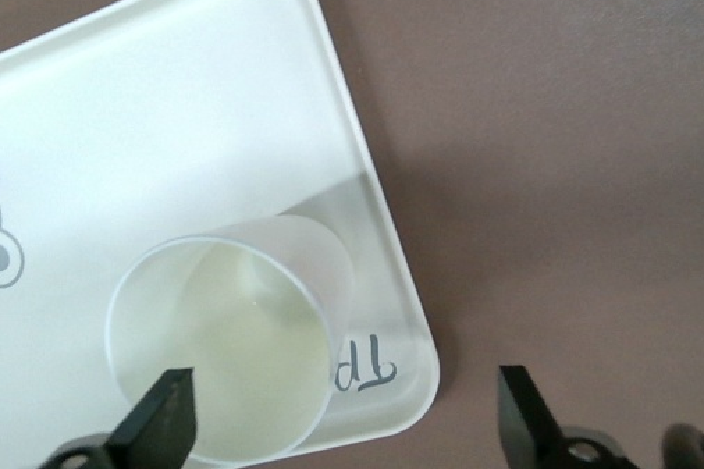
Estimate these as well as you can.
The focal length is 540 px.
Q1. If the image were flipped top to bottom before planning, on which side, left or right, would the cup seen at (244, 304) appear?
A1. left

Q2. If the gripper's lateral error is its position minus the cup seen at (244, 304)'s, with leftward positive in the camera view, is that error negative or positive?
A2. negative

